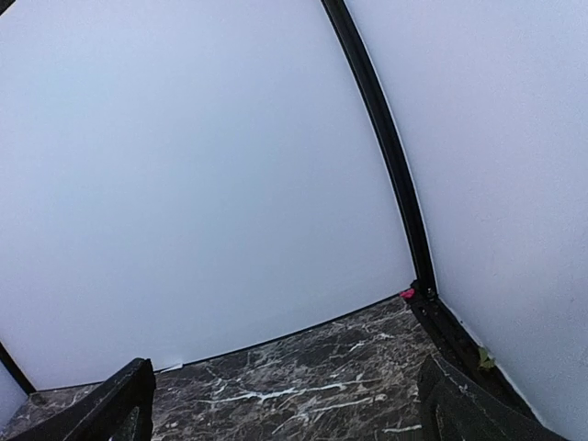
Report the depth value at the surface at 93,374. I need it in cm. About 66.8 cm.
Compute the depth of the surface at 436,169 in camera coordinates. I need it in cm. About 40.9 cm.
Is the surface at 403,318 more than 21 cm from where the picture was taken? Yes.
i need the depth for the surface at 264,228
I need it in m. About 0.569 m.
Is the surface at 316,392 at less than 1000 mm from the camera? Yes.
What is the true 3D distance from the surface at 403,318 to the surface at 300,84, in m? About 0.439 m.
